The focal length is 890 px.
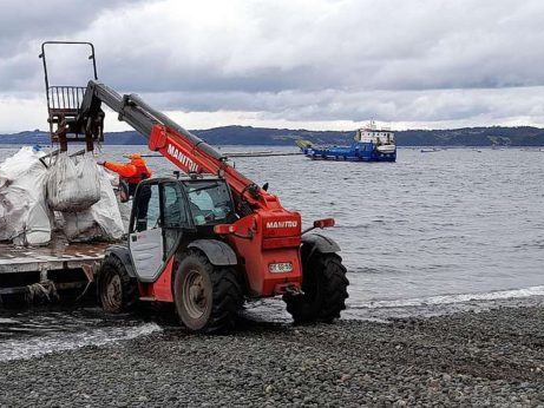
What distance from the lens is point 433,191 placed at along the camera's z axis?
59.6m

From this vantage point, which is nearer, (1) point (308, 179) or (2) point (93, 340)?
(2) point (93, 340)

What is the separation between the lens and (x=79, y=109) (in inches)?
578

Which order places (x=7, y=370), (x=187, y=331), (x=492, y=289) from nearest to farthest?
(x=7, y=370), (x=187, y=331), (x=492, y=289)

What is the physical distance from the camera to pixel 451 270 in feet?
70.8

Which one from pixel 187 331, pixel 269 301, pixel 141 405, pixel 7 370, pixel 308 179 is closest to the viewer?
pixel 141 405

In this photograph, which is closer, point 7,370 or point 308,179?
point 7,370

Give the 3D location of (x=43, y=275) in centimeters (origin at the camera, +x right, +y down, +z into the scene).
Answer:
(-357, 112, 1375)

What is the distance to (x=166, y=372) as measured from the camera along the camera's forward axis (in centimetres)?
918

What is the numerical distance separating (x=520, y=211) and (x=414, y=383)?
1340 inches

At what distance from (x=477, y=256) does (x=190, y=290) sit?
571 inches

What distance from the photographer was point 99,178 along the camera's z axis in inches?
654

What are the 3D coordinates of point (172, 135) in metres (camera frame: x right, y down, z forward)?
(-1.41, -0.98, 12.67)

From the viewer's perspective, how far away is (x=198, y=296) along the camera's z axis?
11361mm

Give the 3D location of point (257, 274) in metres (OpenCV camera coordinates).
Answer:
(-0.17, 0.85, 10.89)

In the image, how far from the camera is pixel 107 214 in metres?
16.7

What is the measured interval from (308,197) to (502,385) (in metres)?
43.7

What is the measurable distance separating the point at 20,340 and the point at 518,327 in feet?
22.4

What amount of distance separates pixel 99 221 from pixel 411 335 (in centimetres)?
717

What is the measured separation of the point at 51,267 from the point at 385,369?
21.5ft

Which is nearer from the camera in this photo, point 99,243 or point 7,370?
point 7,370

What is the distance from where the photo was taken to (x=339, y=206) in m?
43.8

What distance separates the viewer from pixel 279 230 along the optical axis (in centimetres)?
1082
